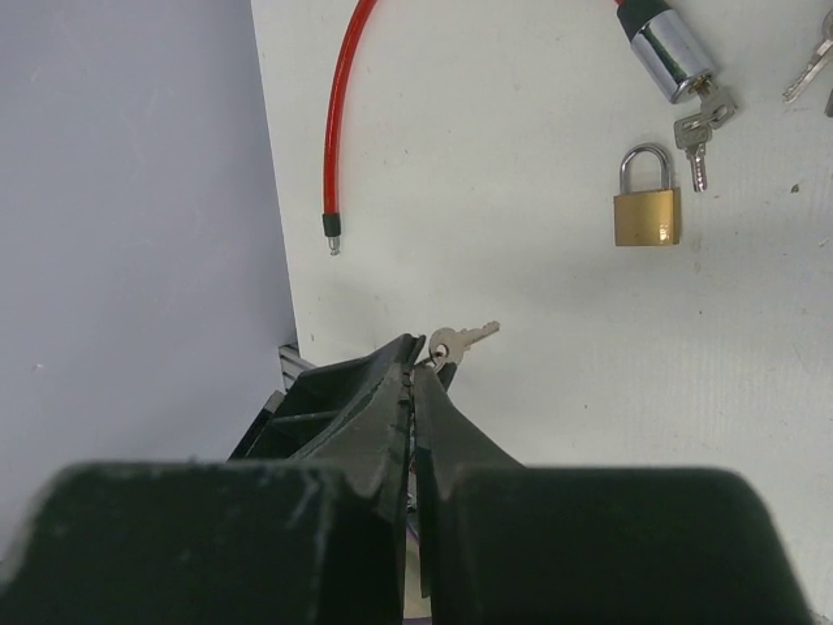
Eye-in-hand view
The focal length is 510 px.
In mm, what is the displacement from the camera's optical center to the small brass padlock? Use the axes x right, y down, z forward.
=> (131, -56, 291)
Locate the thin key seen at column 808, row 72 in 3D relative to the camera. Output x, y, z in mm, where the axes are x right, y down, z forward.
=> (178, -111, 229)
